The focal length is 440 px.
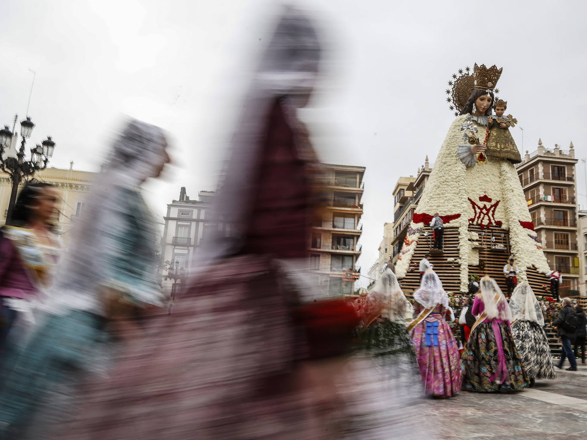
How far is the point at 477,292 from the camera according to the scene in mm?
7681

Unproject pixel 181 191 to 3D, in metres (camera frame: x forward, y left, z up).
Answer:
(1.00, 0.26, 0.07)

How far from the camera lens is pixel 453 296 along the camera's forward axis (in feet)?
46.6

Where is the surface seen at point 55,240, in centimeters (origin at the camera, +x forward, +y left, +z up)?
(259, 142, -12)

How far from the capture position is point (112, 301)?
4.18ft

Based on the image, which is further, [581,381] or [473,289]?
[473,289]

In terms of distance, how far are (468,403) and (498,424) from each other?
1.69 meters

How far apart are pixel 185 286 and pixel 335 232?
32cm

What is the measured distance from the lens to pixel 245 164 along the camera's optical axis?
0.85 metres

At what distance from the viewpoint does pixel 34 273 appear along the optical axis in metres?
2.34

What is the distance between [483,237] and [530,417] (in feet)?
40.4

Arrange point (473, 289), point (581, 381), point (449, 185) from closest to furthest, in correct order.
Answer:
point (581, 381) < point (473, 289) < point (449, 185)

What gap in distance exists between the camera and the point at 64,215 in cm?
206

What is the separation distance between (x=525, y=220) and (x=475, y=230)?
1978mm

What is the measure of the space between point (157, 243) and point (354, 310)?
907 mm

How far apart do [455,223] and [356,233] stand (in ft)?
51.6

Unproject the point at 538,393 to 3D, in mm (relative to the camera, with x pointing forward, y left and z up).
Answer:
(6572, -3694, -2613)

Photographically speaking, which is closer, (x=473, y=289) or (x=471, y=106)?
(x=473, y=289)

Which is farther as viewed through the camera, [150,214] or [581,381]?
[581,381]

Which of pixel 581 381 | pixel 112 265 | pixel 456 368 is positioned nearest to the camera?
pixel 112 265

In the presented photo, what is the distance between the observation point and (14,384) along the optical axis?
1270 millimetres

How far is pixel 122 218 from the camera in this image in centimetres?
143

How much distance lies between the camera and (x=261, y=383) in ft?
2.42
